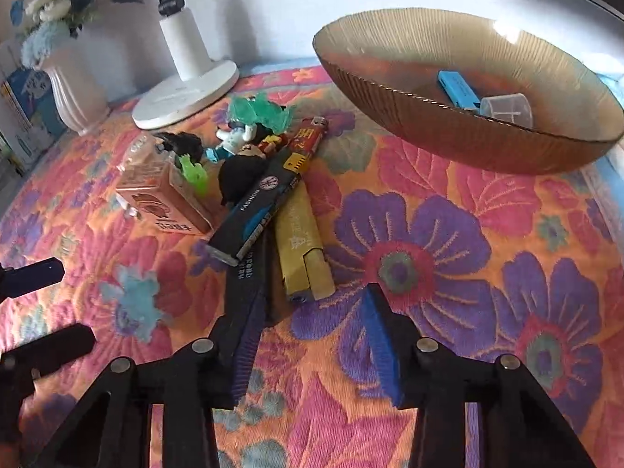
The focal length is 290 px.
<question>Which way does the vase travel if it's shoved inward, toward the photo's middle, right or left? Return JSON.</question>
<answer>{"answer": "right"}</answer>
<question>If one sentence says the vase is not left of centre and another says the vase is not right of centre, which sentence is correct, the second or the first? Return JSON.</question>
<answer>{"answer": "the second"}</answer>
